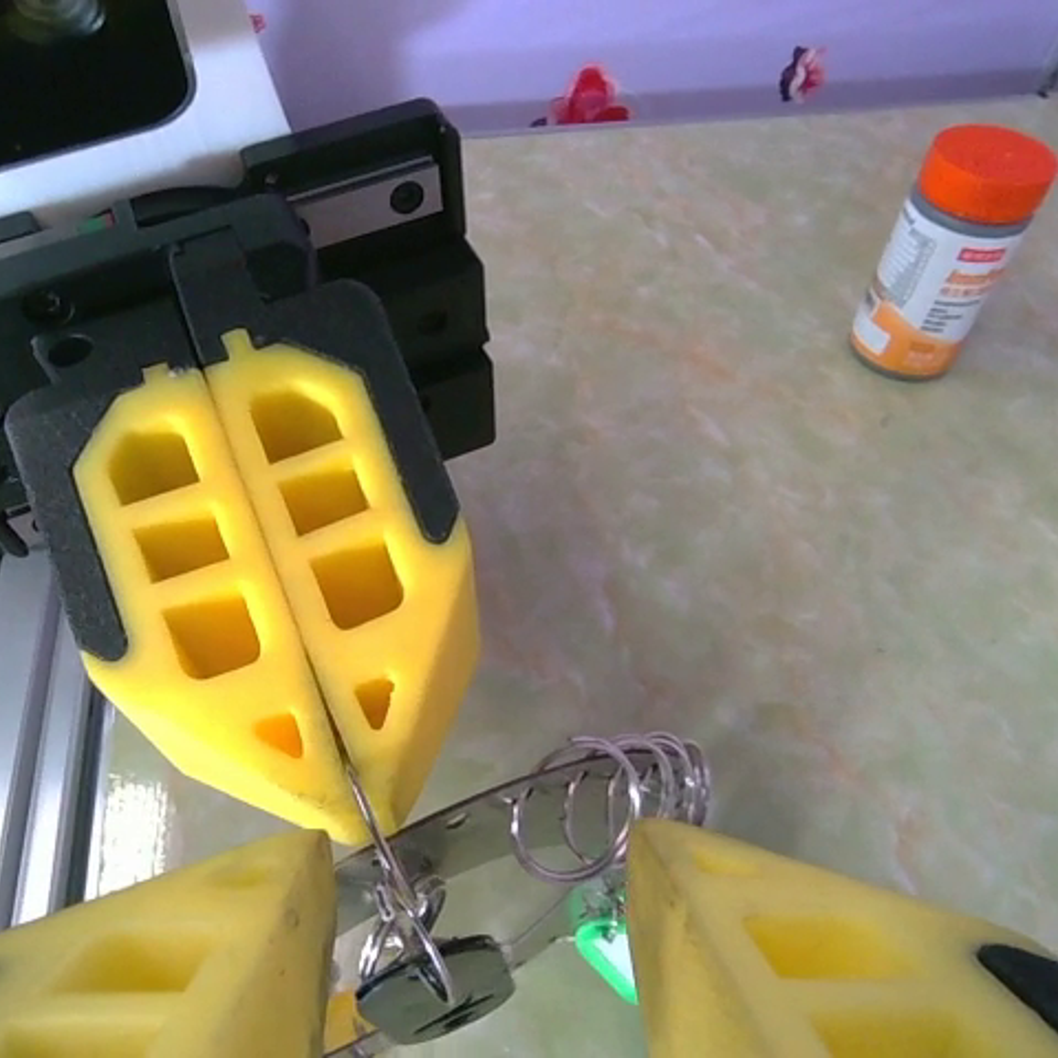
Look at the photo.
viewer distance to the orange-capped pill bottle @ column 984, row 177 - 14.0 inches
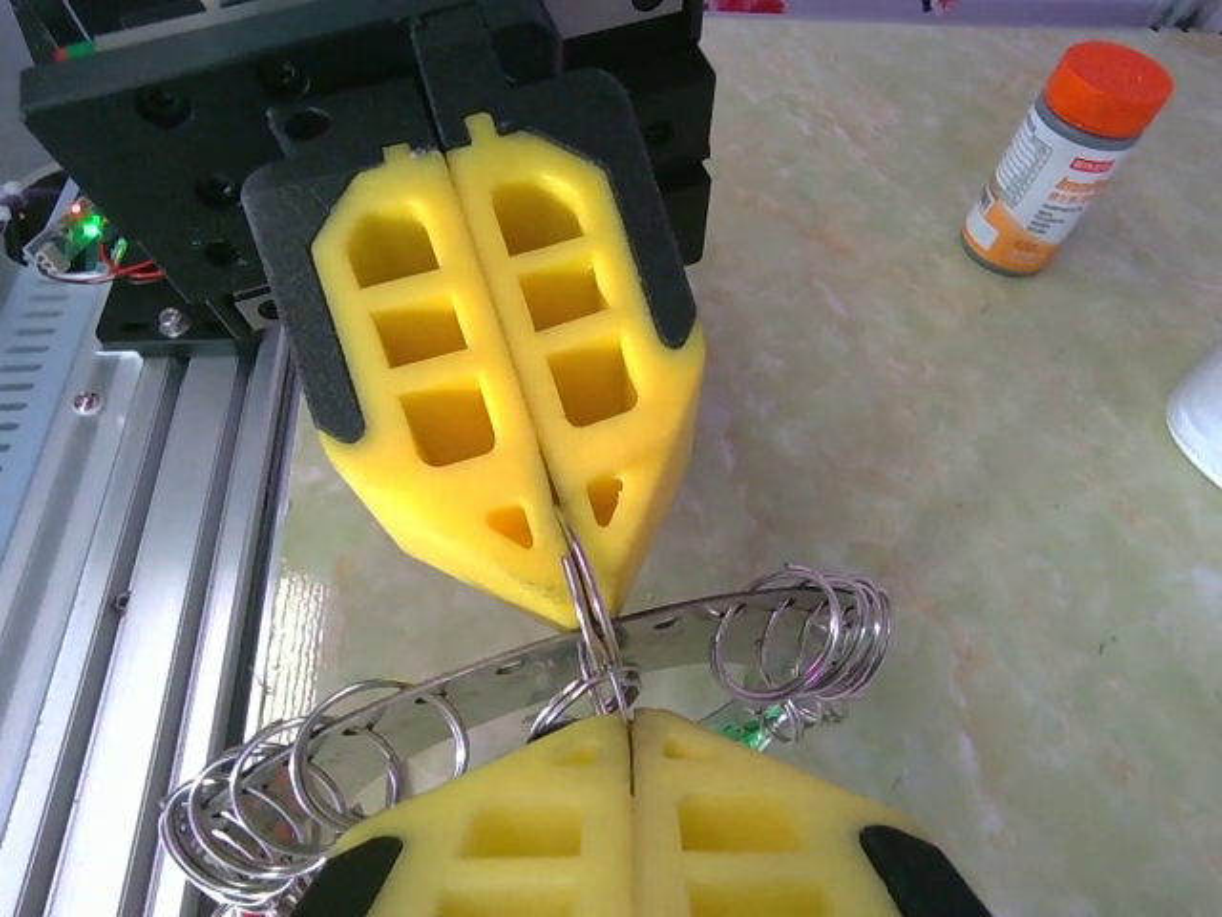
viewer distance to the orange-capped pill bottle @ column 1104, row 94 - 13.3 inches
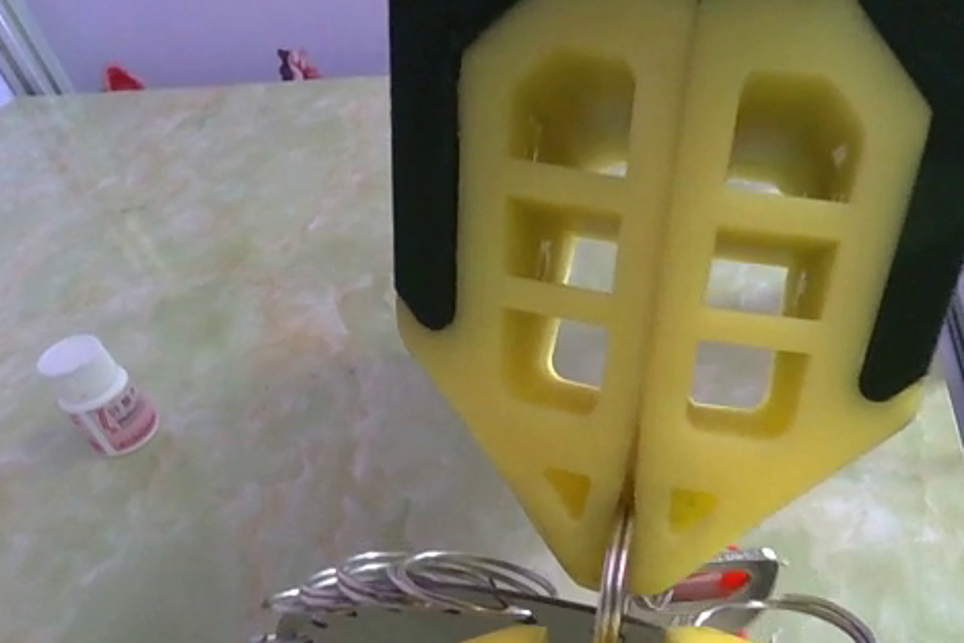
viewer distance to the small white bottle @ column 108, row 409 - 13.7 inches
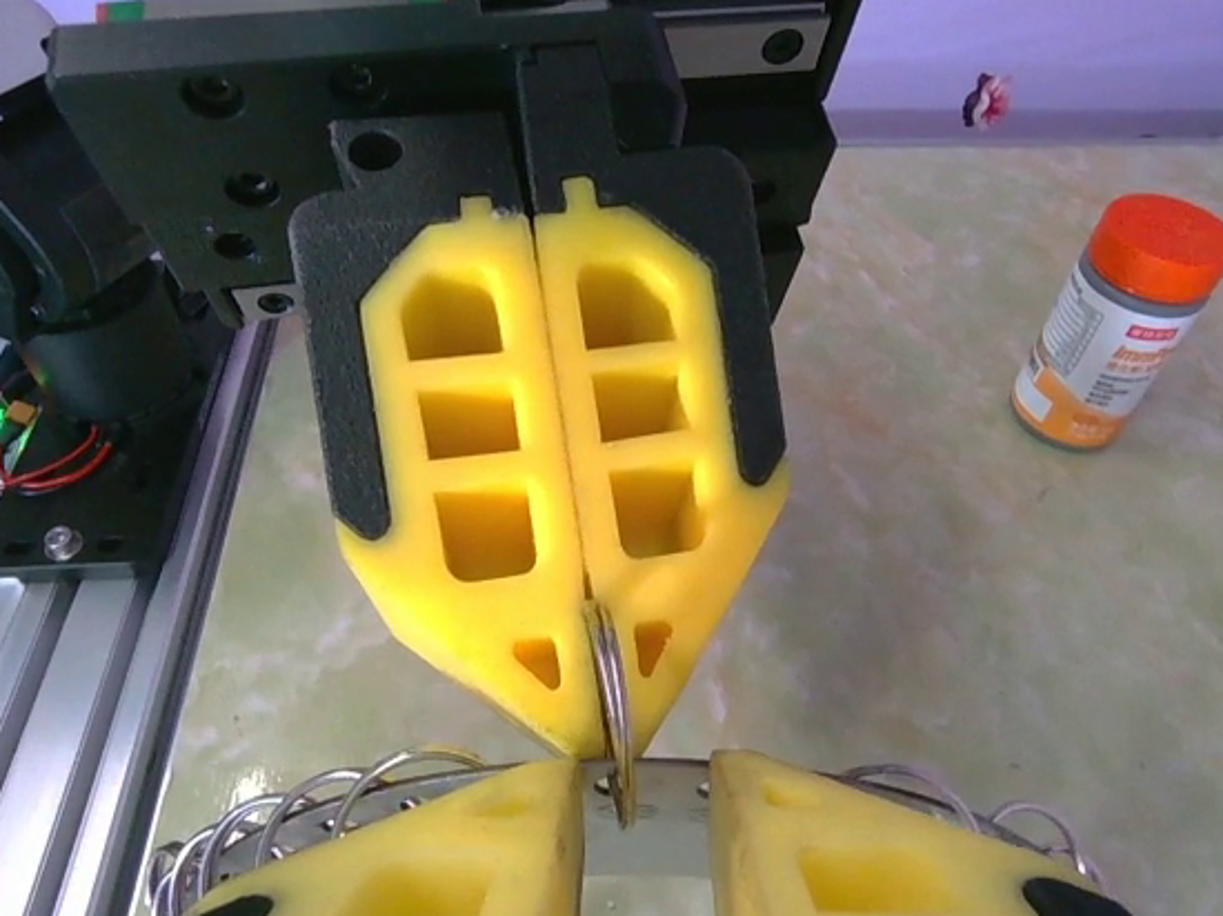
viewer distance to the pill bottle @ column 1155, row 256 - 13.1 inches
